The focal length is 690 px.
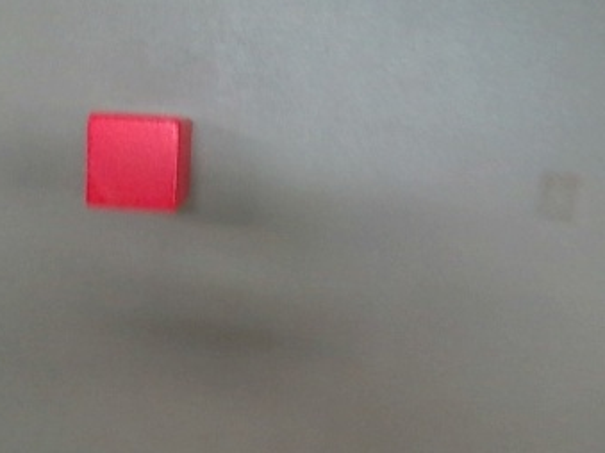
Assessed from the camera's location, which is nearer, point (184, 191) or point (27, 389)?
point (184, 191)

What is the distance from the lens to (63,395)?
1.405 ft

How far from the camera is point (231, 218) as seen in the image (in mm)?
413

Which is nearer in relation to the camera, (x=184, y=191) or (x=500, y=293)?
(x=184, y=191)

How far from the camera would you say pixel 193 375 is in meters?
0.429

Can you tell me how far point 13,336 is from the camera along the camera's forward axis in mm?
420

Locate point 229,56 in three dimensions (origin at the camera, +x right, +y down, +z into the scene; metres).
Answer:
(-0.043, -0.098, 0.396)

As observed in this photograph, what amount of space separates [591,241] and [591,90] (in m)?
0.089

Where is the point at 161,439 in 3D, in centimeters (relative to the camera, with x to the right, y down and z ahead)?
(-9.0, 13.6, 43.6)

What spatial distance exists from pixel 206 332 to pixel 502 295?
18.2 centimetres

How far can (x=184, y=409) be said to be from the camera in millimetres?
433

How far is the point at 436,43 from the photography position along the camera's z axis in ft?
1.312

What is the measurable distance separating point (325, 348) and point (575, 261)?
0.159m

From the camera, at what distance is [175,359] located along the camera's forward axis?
0.427m

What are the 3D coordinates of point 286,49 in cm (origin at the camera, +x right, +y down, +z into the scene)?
(-1.0, -10.2, 39.7)

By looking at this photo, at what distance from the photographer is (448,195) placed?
41.6 centimetres

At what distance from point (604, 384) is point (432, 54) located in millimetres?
230

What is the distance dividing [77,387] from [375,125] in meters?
0.245

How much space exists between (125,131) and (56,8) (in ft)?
0.314

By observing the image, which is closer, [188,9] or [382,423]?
[188,9]

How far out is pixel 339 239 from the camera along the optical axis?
0.418 metres
